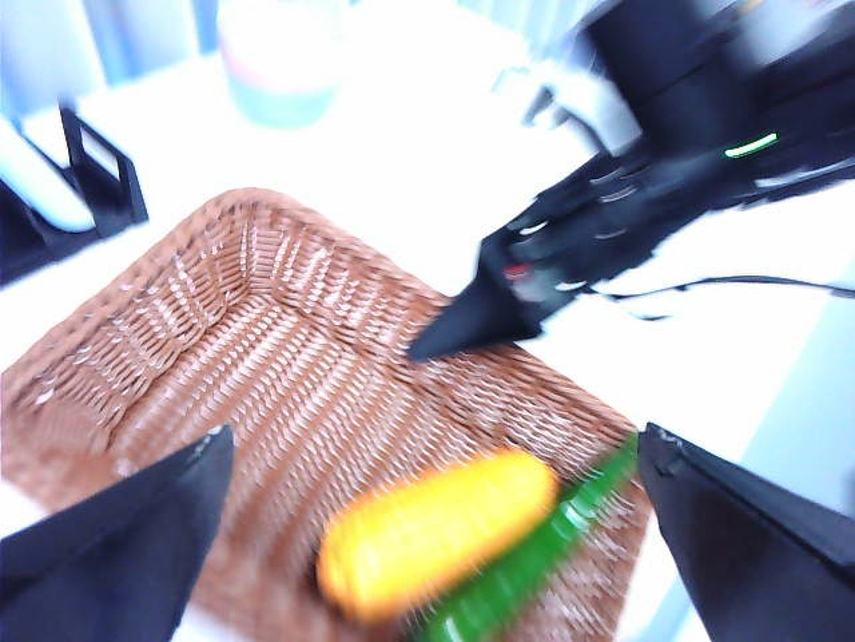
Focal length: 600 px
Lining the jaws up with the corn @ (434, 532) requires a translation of 1 millimetre to the left and 127 millimetres down.
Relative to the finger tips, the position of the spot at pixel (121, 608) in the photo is lower.
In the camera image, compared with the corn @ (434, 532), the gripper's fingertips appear higher.
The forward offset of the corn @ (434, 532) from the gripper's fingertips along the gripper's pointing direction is 125 millimetres.
